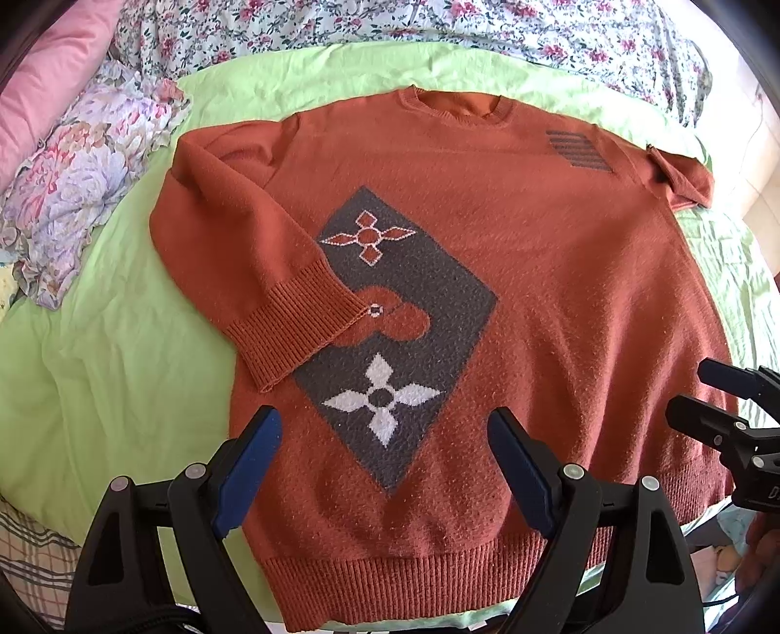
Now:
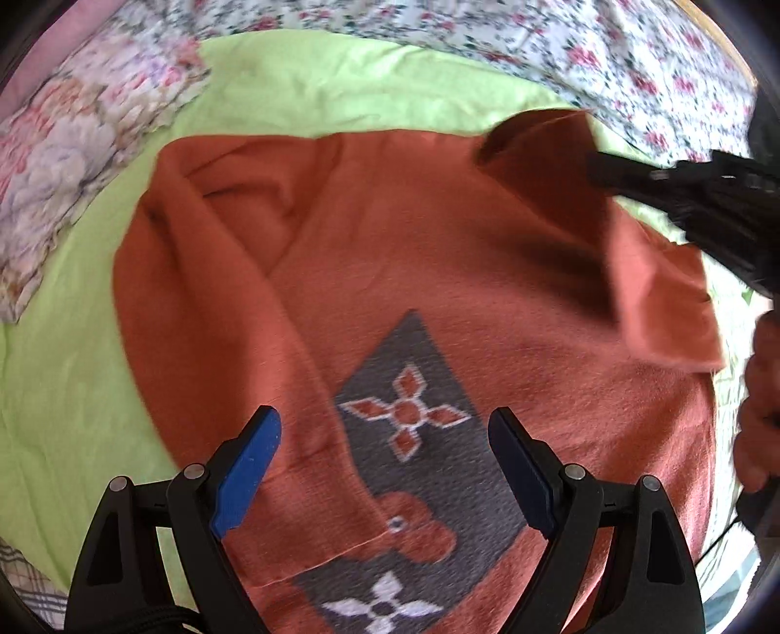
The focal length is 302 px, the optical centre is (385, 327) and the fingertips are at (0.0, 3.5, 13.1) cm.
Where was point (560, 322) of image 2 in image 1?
[481, 174]
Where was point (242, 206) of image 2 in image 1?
[240, 161]
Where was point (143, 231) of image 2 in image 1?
[173, 190]
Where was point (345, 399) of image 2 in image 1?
[323, 238]
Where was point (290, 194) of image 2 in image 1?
[270, 152]
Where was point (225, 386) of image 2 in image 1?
[239, 251]
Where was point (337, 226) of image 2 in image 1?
[304, 156]
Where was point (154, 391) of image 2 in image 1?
[188, 278]
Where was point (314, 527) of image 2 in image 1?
[308, 318]
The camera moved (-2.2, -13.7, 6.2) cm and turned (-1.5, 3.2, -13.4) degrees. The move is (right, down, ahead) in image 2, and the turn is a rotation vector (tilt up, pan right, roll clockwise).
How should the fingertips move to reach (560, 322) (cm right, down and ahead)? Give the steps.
In image 1: (481, 174)
Lens distortion: too large to triangulate
Depth by eye ≈ 21.5 cm
Right of the camera ≈ 14.2 cm
Down from the camera ≈ -0.5 cm
From the fingertips = (right, down, depth) - fingertips = (14.2, -0.5, 21.5) - (0.0, 3.5, 13.1) = (14.2, -4.0, 8.4) cm
Between the fingers? no
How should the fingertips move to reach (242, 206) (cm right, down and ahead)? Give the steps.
In image 1: (240, 161)
Lens distortion: too large to triangulate
Depth by eye ≈ 19.7 cm
Right of the camera ≈ -10.9 cm
Down from the camera ≈ -9.2 cm
From the fingertips = (right, down, depth) - fingertips = (-10.9, -9.2, 19.7) - (0.0, 3.5, 13.1) = (-10.9, -12.7, 6.6) cm
Between the fingers? no
